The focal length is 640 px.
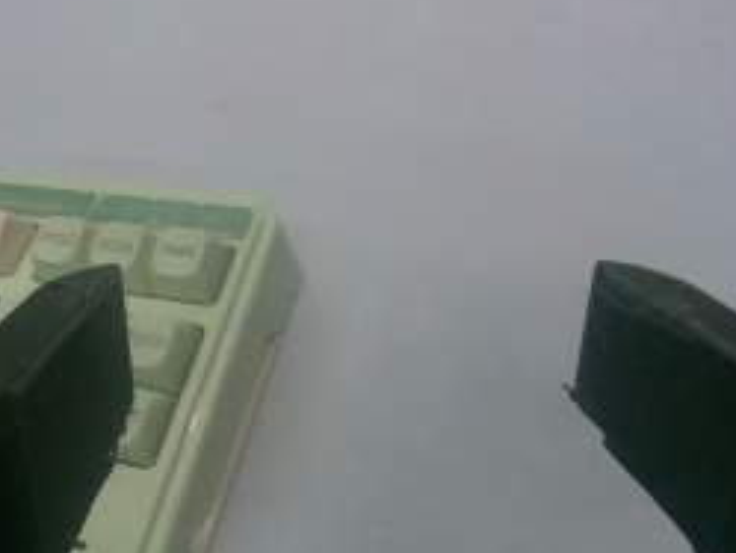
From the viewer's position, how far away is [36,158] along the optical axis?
25.9 cm

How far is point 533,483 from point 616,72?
17.6 centimetres

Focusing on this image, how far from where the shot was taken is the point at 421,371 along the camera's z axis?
0.187 m

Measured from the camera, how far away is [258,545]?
6.22 inches

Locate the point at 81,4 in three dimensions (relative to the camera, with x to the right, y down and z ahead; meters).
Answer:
(-0.154, -0.146, 0.337)

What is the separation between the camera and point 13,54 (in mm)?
310

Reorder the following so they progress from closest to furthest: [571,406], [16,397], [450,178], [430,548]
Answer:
[16,397], [430,548], [571,406], [450,178]

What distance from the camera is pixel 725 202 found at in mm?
221

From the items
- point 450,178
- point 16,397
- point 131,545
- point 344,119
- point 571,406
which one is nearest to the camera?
point 16,397

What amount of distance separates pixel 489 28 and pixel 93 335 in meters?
0.257

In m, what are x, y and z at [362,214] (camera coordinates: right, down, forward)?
(-0.003, -0.022, 0.228)

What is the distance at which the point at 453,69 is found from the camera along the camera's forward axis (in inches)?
10.84

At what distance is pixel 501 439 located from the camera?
0.173 meters

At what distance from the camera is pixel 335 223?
0.741ft

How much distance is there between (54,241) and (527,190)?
0.505 feet

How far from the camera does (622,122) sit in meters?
0.248

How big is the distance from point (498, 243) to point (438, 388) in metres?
0.058

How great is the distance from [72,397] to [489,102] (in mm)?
220

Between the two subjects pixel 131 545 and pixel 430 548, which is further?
pixel 430 548

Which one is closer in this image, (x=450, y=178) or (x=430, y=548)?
(x=430, y=548)

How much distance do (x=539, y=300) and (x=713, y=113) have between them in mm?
110

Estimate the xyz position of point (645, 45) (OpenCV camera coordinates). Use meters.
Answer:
(0.112, -0.094, 0.277)

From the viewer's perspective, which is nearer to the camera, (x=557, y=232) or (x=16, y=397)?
(x=16, y=397)
